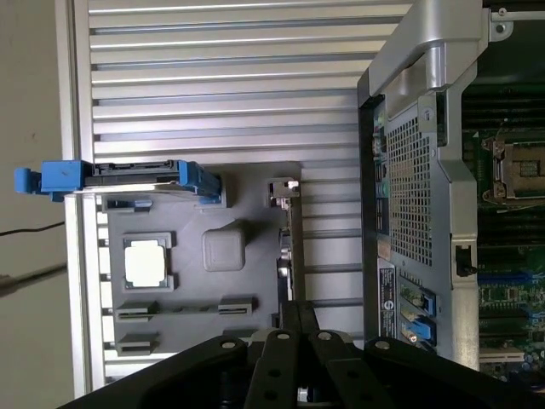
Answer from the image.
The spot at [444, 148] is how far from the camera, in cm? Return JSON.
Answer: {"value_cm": 22.2}
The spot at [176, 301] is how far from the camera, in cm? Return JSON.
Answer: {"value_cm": 37.5}
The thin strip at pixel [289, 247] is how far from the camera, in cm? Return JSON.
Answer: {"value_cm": 30.2}
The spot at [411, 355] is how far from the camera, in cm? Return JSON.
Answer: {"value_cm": 10.0}
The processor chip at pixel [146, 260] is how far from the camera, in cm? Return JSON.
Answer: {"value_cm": 36.0}
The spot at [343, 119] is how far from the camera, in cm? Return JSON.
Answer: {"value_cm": 37.8}
